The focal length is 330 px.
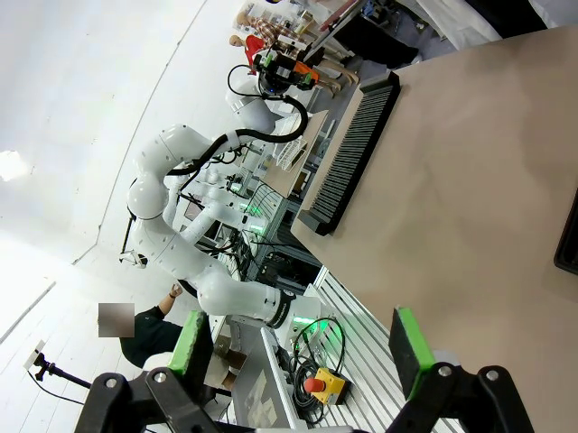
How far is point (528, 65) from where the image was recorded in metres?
0.39

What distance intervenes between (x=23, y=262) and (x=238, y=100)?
4.17m

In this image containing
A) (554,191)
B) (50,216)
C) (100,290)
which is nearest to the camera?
(554,191)

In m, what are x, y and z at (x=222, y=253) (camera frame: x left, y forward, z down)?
(0.572, 2.699, 0.254)

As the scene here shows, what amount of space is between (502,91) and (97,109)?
5281mm

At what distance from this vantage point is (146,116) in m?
4.49

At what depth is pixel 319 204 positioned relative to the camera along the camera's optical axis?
0.93 metres

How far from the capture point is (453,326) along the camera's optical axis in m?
0.39

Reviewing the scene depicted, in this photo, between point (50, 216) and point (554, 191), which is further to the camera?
point (50, 216)

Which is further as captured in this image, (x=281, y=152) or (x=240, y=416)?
(x=281, y=152)

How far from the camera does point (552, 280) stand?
279 millimetres

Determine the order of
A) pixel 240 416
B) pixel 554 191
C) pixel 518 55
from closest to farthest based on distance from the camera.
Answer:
pixel 554 191 → pixel 518 55 → pixel 240 416

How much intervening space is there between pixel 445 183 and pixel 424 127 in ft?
0.58

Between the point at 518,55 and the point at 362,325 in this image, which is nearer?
the point at 518,55

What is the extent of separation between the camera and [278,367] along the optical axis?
1035 mm

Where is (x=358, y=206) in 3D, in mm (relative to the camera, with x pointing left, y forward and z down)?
(-166, 773, -41)

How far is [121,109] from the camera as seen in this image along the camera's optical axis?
14.219ft

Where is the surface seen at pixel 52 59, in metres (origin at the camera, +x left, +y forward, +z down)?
(3.797, 3.699, -2.625)

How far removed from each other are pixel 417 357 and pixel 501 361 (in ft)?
1.02

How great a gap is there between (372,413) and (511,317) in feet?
1.49

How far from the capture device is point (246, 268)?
209.9cm

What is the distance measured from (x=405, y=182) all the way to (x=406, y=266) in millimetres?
188

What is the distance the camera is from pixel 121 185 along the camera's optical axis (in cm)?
471.1
